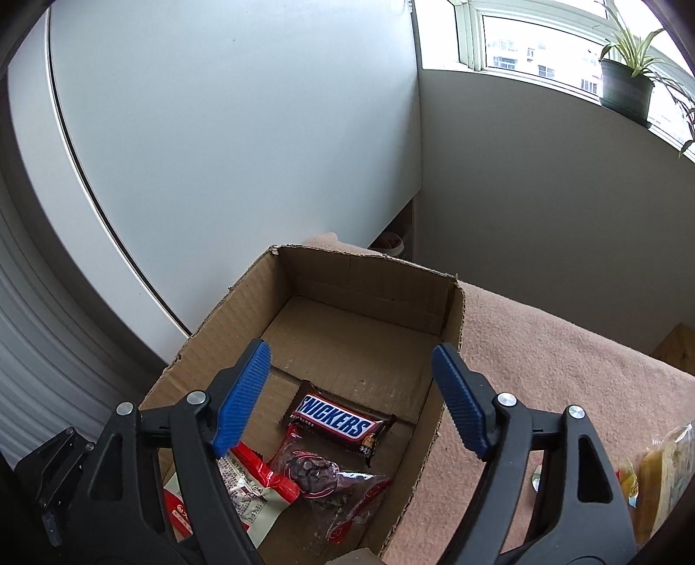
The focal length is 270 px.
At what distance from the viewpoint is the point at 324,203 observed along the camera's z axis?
369mm

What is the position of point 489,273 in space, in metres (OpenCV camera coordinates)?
(0.405, -0.003, 0.700)

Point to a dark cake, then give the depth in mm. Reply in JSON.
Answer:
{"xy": [312, 469], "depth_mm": 122}

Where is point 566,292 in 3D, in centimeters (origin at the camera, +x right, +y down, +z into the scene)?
(60.2, 4.9, 56.2)

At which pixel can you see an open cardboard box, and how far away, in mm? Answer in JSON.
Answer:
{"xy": [369, 278], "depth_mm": 212}

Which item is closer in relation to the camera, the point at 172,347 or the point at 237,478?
the point at 237,478

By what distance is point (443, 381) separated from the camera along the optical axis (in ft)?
0.31

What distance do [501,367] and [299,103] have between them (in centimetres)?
34.0

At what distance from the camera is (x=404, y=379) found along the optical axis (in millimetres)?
187

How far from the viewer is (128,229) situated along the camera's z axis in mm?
159

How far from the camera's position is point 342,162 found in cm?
37.2

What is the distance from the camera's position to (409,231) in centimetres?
77.0

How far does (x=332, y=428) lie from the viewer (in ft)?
0.49

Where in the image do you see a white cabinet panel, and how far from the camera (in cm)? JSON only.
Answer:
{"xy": [239, 151], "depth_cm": 22.9}

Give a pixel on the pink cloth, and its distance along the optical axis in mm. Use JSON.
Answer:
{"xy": [564, 383], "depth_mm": 155}

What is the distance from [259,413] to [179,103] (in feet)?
0.86

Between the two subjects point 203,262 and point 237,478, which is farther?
point 203,262

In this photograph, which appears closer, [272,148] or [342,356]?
[342,356]

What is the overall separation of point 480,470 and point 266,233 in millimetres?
309

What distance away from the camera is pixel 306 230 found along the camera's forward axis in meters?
0.36

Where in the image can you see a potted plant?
(625, 83)

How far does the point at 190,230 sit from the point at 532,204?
2.145 ft
